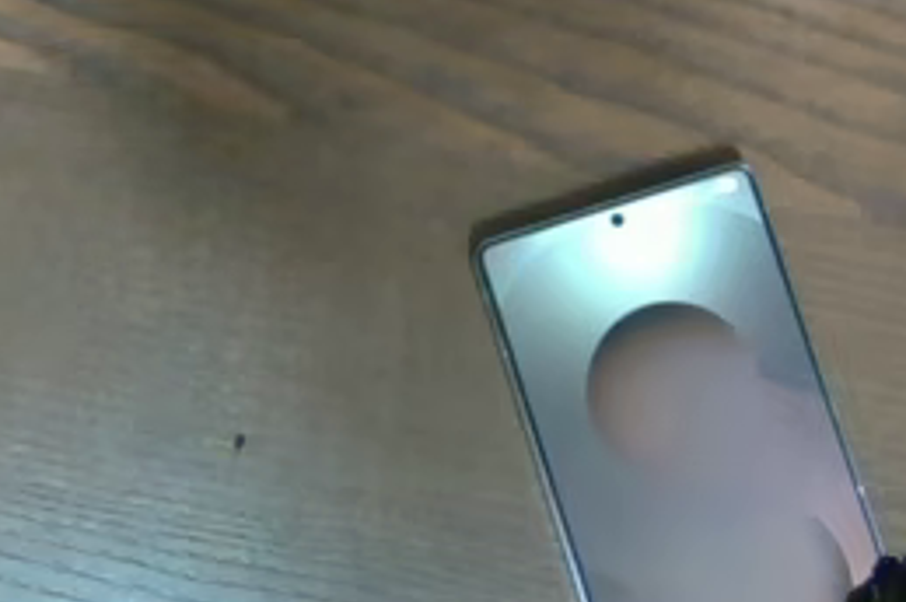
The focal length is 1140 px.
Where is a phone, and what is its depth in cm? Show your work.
Pixel: (701, 481)
Opposite edges: (568, 554), (851, 462)
Span in the image = sqrt((851 - 568)^2 + (554 - 462)^2) = 298 px
Physical span: about 7.6 cm
Depth = focal length * physical span / span in the image = 1140 * 7.6 / 298 = 29.1 cm
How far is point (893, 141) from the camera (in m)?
0.31
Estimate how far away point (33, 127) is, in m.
0.30
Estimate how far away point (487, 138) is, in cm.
30.2
